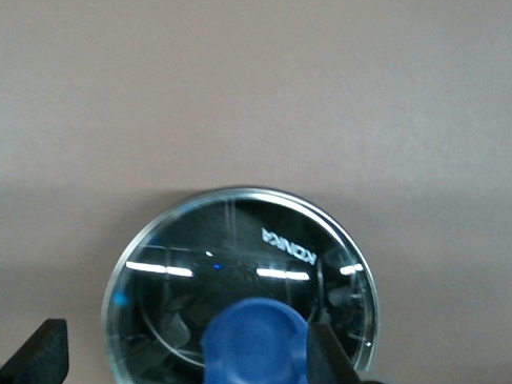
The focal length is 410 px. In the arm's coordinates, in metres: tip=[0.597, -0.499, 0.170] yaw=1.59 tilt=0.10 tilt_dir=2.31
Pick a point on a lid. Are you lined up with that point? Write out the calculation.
Lid: pixel (189, 282)
Going straight down, the gripper lands at: (186, 281)
Offset right in the image ≈ 0.002 m
Offset up in the image ≈ -0.001 m
Image right, in the arm's axes = (cos(yaw), sin(yaw)) = (cos(1.59), sin(1.59)) = (-0.019, 1.000)
Image up, in the arm's axes = (-sin(yaw), cos(yaw)) = (-1.000, -0.019)
Move = offset right × image right + offset up × image up = 0.002 × (-0.019, 1.000) + (-0.001) × (-1.000, -0.019) = (0.001, 0.002) m
Target = tip + move = (0.597, -0.499) + (0.001, 0.002) = (0.598, -0.497) m
Distance to move = √(0.001² + 0.002²) = 0.002 m
Lined up (within 0.02 m)? 0.002 < 0.02, so yes
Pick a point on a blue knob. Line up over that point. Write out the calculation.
Blue knob: pixel (257, 358)
Going straight down, the gripper lands at: (186, 281)
Offset right in the image ≈ 0.035 m
Offset up in the image ≈ -0.025 m
Image right, in the arm's axes = (cos(yaw), sin(yaw)) = (cos(1.59), sin(1.59)) = (-0.019, 1.000)
Image up, in the arm's axes = (-sin(yaw), cos(yaw)) = (-1.000, -0.019)
Move = offset right × image right + offset up × image up = 0.035 × (-0.019, 1.000) + (-0.025) × (-1.000, -0.019) = (0.024, 0.035) m
Target = tip + move = (0.597, -0.499) + (0.024, 0.035) = (0.621, -0.464) m
Distance to move = √(0.024² + 0.035²) = 0.042 m
Lined up already (within 0.02 m)? 0.042 ≥ 0.02, so no
